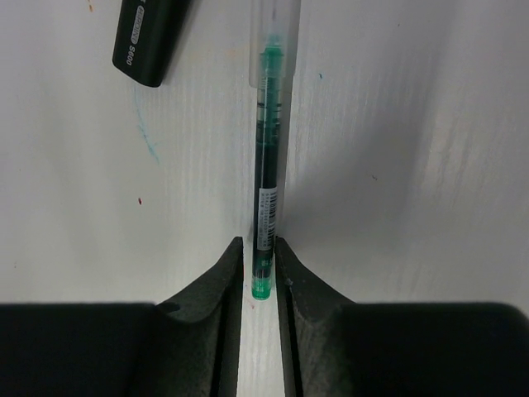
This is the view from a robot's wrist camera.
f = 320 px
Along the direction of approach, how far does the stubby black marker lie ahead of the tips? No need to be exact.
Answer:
50 millimetres or so.
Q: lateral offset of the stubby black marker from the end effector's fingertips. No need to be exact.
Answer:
Close to 41 millimetres left.
